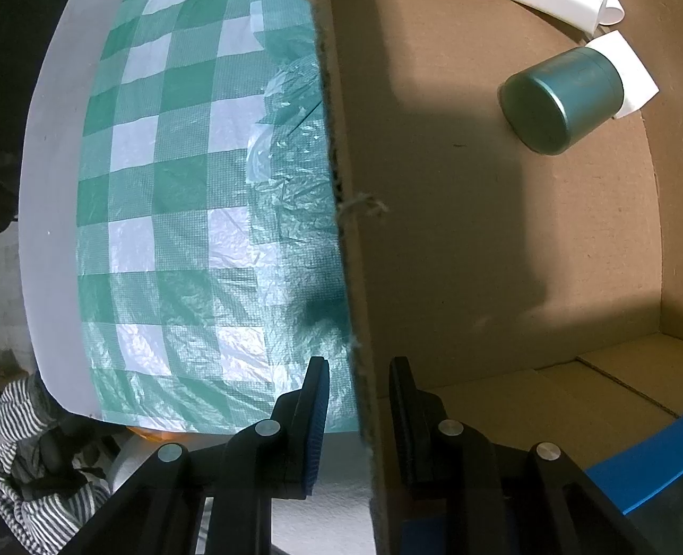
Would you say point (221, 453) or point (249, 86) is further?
point (249, 86)

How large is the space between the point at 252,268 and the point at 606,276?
0.234 meters

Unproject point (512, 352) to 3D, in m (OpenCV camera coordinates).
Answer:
(0.100, 0.044, 0.168)

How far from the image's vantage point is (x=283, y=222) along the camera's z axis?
0.607 feet

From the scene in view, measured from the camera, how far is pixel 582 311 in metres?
0.167

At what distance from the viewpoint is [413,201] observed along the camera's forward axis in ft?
0.523

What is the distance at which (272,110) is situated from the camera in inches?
6.96

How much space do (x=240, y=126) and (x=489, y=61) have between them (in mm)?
160

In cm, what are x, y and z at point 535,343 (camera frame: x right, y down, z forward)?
(11.7, 4.0, 16.7)

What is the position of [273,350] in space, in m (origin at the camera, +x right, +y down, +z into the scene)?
(-0.043, 0.045, 0.194)

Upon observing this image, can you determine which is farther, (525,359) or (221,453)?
(525,359)

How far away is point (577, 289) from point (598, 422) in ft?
0.309

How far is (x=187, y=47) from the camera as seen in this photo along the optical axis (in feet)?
0.558

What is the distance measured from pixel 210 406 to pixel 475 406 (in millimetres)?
169

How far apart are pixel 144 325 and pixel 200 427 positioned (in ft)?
0.271

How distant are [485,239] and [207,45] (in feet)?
0.739

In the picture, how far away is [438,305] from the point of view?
0.164 meters

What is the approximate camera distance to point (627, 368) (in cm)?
13.5

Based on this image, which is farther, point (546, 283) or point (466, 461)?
point (546, 283)

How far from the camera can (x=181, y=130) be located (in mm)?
179

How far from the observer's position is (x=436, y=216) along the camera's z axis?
16.0cm
